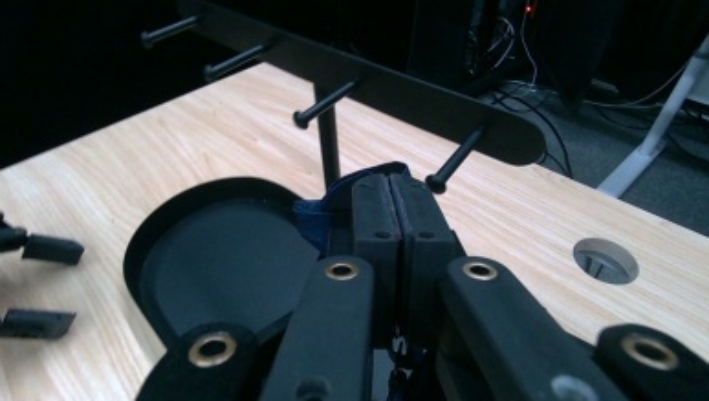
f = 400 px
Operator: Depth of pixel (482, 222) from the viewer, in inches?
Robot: The camera is 14.6 in from pixel (482, 222).
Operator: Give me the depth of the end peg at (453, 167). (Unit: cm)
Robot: Its depth is about 14.9 cm.
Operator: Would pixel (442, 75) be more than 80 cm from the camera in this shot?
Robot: yes
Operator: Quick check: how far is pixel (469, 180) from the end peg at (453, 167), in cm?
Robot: I'd say 27.7 cm.
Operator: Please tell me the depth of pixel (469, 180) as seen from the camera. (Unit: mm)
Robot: Pixel (469, 180) sits about 413 mm away.
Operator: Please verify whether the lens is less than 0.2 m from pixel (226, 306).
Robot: no
